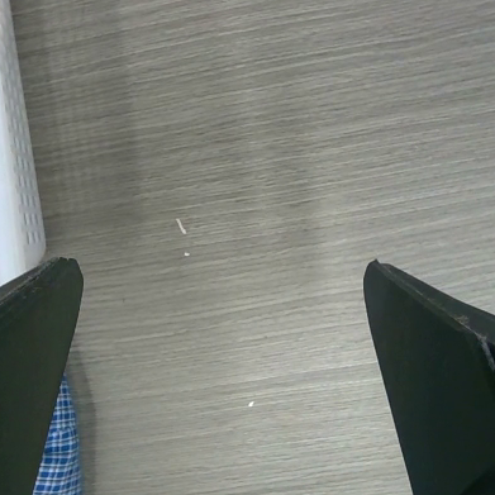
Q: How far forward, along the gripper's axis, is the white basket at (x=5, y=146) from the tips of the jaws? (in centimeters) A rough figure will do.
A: 8 cm
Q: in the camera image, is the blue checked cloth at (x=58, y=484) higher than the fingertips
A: no
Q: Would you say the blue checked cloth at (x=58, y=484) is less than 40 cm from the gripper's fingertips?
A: yes
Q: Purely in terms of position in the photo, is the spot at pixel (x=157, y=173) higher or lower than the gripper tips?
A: higher
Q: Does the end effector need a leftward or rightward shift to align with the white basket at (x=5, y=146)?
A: left
